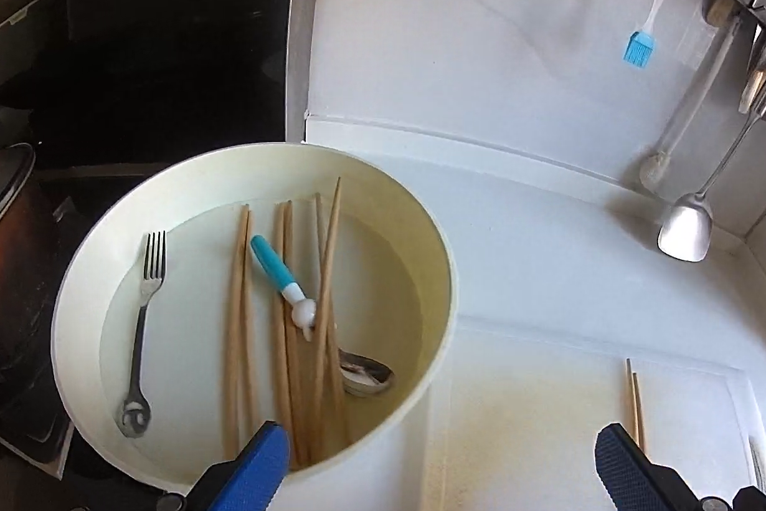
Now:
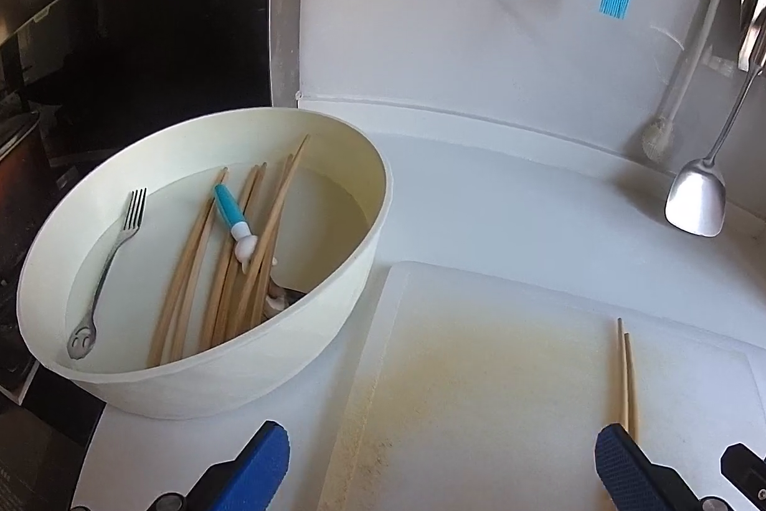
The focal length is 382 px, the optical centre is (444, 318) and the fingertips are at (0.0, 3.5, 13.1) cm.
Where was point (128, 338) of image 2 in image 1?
[189, 412]
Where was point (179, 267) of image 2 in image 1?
[229, 330]
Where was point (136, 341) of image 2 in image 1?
[200, 416]
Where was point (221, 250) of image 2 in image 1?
[272, 312]
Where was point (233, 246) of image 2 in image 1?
[286, 308]
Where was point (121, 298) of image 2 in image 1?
[167, 364]
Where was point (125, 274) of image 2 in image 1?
[163, 334]
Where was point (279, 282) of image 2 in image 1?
[346, 349]
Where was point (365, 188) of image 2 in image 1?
[408, 240]
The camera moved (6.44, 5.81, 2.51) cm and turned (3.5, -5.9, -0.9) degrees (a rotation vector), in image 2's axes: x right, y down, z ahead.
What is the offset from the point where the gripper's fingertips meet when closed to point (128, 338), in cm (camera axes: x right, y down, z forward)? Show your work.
Same point in image 1: (189, 412)
Lens distortion: too large to triangulate
Depth ≈ 18.5 cm
Right of the camera ≈ -20.5 cm
Down from the camera ≈ 1.3 cm
From the fingertips = (right, down, depth) - fingertips = (-20.5, 1.3, 18.5) - (0.0, 3.5, 13.1) = (-20.5, -2.2, 5.4) cm
Between the fingers? no
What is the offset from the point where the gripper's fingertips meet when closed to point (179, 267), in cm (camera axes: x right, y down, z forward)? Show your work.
Same point in image 1: (229, 330)
Lens distortion: too large to triangulate
Depth ≈ 22.0 cm
Right of the camera ≈ -18.7 cm
Down from the camera ≈ -3.6 cm
From the fingertips = (right, down, depth) - fingertips = (-18.7, -3.6, 22.0) - (0.0, 3.5, 13.1) = (-18.7, -7.1, 8.9) cm
Between the fingers? no
